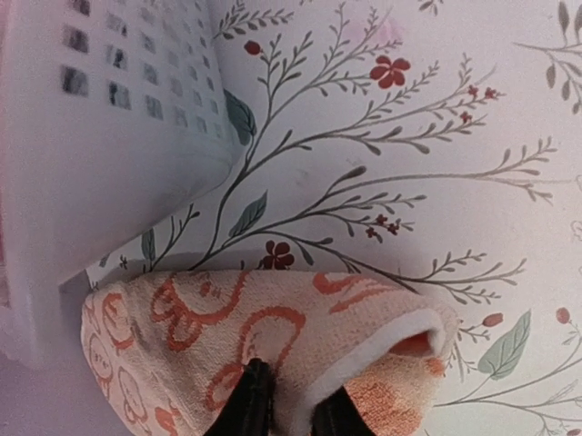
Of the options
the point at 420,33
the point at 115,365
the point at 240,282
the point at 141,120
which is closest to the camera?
the point at 141,120

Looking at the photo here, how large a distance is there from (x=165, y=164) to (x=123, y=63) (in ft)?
0.100

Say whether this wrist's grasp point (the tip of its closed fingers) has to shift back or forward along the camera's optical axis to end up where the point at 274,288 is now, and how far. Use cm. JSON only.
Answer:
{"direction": "forward", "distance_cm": 2.9}

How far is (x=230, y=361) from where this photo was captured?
0.123 m

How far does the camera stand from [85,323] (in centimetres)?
24.4

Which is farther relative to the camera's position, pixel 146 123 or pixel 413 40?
pixel 413 40

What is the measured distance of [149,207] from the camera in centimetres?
8.0

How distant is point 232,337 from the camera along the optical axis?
0.126 meters

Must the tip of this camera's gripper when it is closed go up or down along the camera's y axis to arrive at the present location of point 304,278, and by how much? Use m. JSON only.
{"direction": "up", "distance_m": 0.027}

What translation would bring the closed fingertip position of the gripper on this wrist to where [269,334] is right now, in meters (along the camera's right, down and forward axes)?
(-0.007, -0.006, 0.019)

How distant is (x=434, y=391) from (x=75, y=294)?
310mm

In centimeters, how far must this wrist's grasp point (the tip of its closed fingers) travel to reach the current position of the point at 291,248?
5.4

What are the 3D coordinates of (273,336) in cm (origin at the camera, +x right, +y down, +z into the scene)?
(-0.6, 4.6, 11.0)

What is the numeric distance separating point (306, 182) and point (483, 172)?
0.069m

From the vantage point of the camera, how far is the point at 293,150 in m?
0.126

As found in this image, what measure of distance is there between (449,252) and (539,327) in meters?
0.051

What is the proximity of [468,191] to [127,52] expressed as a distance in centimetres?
11.5

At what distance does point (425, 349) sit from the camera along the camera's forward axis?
8.9 centimetres

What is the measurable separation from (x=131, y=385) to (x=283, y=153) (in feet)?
0.684

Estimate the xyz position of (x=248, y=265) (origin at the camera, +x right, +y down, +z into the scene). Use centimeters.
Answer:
(-1.9, 2.5, 14.4)

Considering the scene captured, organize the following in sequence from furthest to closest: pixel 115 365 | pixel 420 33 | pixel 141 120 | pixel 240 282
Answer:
pixel 115 365, pixel 240 282, pixel 420 33, pixel 141 120

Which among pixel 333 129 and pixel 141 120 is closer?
pixel 141 120

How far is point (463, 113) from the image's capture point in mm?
94

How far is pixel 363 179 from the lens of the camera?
11.5 centimetres

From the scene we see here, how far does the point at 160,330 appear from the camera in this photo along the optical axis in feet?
0.482

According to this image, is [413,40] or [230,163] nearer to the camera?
[413,40]

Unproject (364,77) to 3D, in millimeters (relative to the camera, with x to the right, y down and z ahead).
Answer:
(29, -52, 109)
